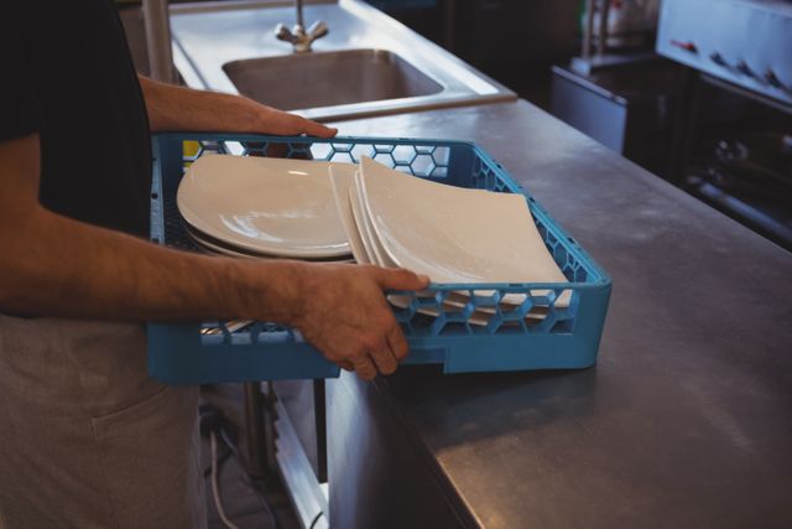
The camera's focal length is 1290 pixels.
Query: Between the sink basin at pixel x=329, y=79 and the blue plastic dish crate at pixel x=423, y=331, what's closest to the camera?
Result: The blue plastic dish crate.
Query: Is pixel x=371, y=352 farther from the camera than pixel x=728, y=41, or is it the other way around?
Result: Pixel x=728, y=41.
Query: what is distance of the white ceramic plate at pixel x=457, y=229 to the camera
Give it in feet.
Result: 4.5 ft.
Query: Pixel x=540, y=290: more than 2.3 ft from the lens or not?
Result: Yes.
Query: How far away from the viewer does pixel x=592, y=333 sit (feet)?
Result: 4.2 ft.
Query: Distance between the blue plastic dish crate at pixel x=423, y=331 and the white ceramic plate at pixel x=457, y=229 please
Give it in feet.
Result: 0.6 ft.
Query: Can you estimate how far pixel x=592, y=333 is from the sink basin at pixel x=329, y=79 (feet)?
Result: 4.2 ft.
